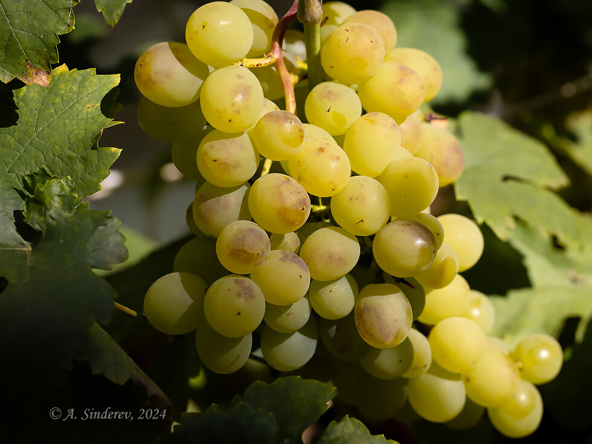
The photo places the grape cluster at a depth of 7.2 inches.
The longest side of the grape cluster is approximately 6.1 inches.
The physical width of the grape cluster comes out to 4.1 inches.
